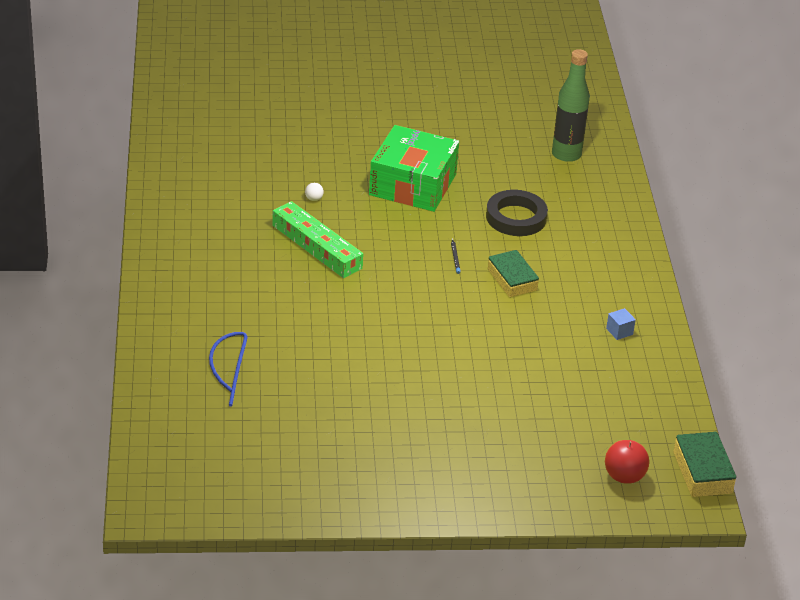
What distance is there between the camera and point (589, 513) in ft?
10.413

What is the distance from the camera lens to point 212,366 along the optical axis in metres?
3.387

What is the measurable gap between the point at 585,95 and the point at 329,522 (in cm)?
113.2

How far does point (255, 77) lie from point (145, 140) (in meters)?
0.316

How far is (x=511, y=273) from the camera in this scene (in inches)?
141.37

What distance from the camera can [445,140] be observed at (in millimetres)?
3817

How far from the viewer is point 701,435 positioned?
327.3 cm

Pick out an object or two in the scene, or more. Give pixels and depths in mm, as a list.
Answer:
- bottle (572, 111): 3850 mm
- block (620, 324): 3490 mm

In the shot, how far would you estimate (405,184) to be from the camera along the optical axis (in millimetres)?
3756

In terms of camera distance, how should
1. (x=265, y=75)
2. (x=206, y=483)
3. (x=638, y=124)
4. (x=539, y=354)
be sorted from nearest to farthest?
1. (x=206, y=483)
2. (x=539, y=354)
3. (x=265, y=75)
4. (x=638, y=124)

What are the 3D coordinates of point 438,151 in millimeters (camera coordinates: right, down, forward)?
(73, -282, 3787)

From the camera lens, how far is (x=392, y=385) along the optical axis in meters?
3.384

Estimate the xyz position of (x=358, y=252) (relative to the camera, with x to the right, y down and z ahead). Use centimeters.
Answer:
(-7.5, -8.6, 360.3)

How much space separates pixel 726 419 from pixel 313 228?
1.235 metres

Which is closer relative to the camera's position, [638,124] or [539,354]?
[539,354]

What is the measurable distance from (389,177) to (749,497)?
1.108 meters

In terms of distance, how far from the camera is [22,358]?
174.99 inches

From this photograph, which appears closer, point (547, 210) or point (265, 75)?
point (547, 210)
